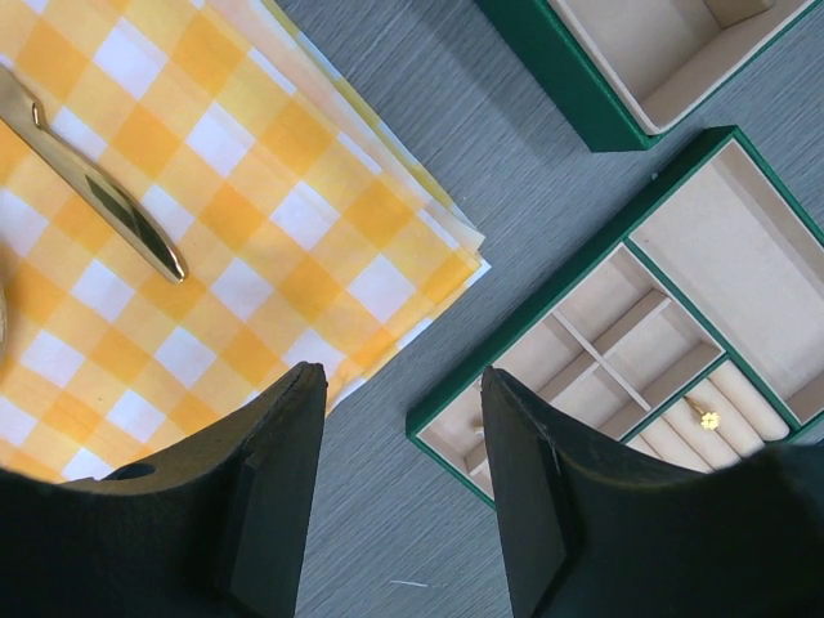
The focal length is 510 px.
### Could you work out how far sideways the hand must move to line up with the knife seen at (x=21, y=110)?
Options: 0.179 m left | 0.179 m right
0.179 m left

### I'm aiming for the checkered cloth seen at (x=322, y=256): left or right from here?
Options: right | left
left

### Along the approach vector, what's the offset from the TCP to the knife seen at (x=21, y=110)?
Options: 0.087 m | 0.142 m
0.142 m

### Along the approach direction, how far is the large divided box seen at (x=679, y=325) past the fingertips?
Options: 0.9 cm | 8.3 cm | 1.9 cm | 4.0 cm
8.3 cm

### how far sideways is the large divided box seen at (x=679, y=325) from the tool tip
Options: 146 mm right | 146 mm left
146 mm right

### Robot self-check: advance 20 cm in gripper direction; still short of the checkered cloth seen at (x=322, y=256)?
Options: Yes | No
No

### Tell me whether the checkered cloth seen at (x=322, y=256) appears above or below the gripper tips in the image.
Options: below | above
above

